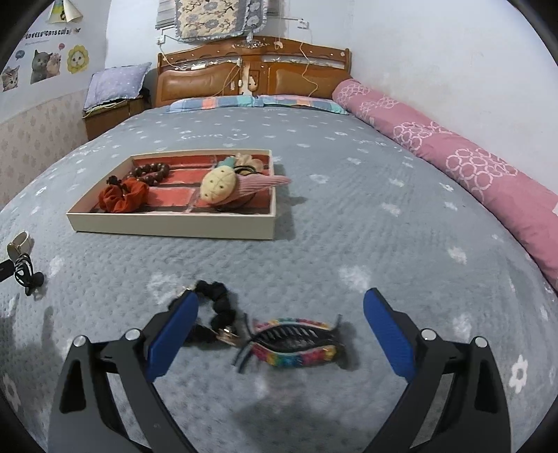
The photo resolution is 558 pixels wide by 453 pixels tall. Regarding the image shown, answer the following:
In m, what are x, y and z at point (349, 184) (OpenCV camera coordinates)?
(0.129, -0.082, 0.380)

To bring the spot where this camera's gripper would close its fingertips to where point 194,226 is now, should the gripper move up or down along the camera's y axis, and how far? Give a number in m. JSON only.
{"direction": "up", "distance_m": 0.040}

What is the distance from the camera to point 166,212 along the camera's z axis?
0.920ft

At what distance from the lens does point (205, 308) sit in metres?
0.177

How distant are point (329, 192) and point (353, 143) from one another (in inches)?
15.83

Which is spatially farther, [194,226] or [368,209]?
[368,209]

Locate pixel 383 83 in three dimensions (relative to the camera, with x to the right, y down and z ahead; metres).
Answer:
(0.724, -1.016, 1.116)

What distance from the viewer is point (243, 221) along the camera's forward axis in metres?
0.235

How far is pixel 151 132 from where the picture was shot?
2.392ft

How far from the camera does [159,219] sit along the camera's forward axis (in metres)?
0.225

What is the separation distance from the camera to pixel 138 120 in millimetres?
1021

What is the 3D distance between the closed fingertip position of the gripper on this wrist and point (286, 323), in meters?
0.042

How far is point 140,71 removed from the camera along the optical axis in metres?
1.207

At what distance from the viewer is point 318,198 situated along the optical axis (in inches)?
13.07

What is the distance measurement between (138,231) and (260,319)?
0.192m

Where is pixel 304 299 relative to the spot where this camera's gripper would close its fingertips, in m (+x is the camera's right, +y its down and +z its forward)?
(0.022, 0.029, 0.061)

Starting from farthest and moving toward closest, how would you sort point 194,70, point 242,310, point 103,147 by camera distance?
point 194,70
point 103,147
point 242,310

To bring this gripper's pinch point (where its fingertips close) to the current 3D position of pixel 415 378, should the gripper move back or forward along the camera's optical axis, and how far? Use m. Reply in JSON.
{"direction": "back", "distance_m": 0.085}

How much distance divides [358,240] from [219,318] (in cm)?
18.9

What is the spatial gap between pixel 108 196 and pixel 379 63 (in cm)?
173.8

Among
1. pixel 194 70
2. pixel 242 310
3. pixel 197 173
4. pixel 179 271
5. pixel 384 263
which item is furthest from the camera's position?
pixel 194 70

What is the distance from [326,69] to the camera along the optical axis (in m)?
1.496

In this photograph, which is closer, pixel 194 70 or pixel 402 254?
pixel 402 254

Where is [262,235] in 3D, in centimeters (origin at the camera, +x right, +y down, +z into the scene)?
(-2.0, 0.7, 24.8)

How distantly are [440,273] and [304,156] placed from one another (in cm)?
38.7

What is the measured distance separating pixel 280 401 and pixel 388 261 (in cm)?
19.1

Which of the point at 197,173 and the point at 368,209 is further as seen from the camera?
the point at 197,173
